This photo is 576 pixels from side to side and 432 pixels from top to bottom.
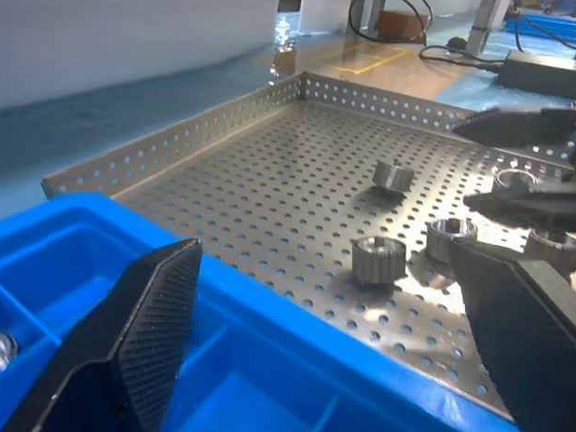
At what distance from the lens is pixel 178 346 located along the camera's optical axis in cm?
8.4

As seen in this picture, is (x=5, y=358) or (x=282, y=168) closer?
(x=5, y=358)

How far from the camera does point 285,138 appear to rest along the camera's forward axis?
0.438 metres

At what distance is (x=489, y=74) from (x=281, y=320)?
32.93 inches

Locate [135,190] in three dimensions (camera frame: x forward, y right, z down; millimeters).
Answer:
(322, -135, -22)

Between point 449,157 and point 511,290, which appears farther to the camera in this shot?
point 449,157

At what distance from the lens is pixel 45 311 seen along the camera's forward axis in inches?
7.61

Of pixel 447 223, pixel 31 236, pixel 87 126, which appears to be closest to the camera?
pixel 31 236

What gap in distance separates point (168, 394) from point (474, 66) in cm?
89.2

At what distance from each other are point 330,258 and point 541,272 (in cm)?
19.6

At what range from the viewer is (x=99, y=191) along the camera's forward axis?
29.4 cm

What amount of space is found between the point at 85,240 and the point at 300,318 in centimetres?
13.4

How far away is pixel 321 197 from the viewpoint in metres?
0.334

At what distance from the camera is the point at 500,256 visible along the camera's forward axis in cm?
8.0

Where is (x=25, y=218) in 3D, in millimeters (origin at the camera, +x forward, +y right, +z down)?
(183, -133, 1)

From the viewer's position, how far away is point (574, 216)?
195 mm

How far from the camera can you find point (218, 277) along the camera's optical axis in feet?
0.519

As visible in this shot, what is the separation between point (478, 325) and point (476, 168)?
35.9cm

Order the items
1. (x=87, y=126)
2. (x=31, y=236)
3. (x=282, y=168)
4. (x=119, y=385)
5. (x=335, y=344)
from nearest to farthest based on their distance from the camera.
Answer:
(x=119, y=385) < (x=335, y=344) < (x=31, y=236) < (x=282, y=168) < (x=87, y=126)

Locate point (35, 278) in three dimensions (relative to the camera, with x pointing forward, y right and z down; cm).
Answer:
(18.5, -13.0, 3.3)

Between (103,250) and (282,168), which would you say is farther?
(282,168)

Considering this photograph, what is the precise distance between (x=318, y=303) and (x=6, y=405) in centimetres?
15.9

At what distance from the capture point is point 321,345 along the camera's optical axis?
0.134 m
